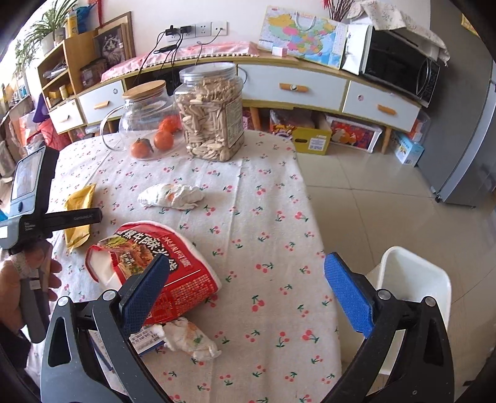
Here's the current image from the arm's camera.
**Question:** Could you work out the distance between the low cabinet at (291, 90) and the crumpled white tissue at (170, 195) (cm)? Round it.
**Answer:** 71 cm

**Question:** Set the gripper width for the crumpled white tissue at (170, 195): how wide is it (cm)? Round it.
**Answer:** 3 cm

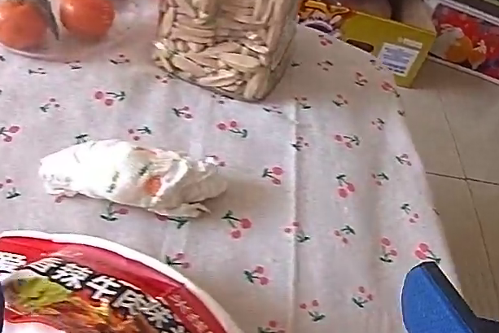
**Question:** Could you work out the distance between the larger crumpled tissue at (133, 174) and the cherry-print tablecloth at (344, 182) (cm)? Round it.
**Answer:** 13 cm

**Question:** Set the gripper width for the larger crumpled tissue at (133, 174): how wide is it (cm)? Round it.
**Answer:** 3 cm

